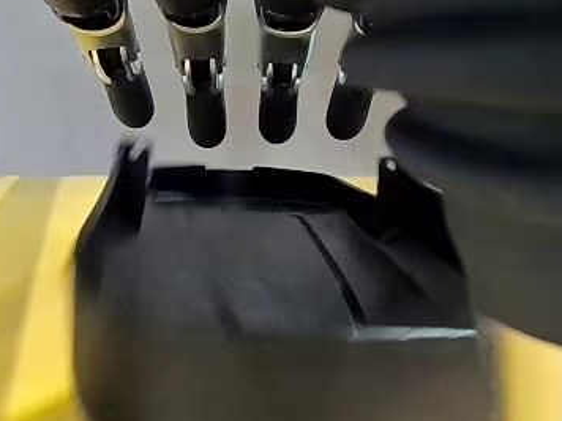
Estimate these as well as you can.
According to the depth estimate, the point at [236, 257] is 24.4 centimeters from the camera.
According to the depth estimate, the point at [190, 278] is 21.8 centimeters from the camera.
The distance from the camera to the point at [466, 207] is 6.7 centimeters.
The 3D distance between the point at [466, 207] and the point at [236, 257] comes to 18.4 centimeters.
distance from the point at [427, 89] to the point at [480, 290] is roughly 2.9 centimeters
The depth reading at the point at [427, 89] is 6.3 centimeters.
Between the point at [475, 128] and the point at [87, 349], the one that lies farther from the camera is the point at [87, 349].
